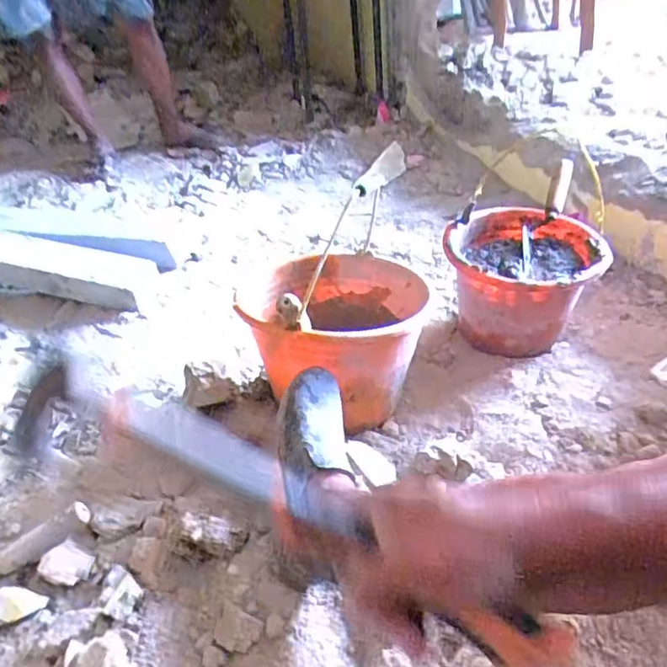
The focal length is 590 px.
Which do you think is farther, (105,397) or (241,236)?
(241,236)

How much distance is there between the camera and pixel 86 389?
109.0 cm

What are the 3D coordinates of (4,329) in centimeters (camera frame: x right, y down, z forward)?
(-69.6, -0.8, 125.9)

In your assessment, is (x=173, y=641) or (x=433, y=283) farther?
(x=433, y=283)

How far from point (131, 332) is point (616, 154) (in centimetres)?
108.7

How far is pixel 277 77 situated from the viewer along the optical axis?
6.079 feet

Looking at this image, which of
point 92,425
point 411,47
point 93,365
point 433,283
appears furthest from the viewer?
point 411,47

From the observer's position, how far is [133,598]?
67.9cm

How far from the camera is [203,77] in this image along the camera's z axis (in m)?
2.018

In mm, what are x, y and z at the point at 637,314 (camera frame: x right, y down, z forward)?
(572, -36, 1121)

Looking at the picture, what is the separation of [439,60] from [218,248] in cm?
100.1

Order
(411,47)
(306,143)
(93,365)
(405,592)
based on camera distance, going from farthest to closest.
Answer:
(306,143) → (411,47) → (93,365) → (405,592)

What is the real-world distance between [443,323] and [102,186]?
1.272 metres

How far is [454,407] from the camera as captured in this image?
0.985 metres

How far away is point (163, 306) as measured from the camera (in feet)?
4.329

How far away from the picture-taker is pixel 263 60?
184.7cm

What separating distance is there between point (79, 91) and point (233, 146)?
0.508 meters

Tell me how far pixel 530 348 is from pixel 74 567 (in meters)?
0.779

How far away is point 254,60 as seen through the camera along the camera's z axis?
1860 millimetres

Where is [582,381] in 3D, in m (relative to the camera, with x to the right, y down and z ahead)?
(0.421, 0.081, 1.007)

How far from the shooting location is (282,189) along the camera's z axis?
1819 millimetres

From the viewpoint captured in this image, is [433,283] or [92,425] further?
[433,283]

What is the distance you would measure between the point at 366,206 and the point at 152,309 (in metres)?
0.633
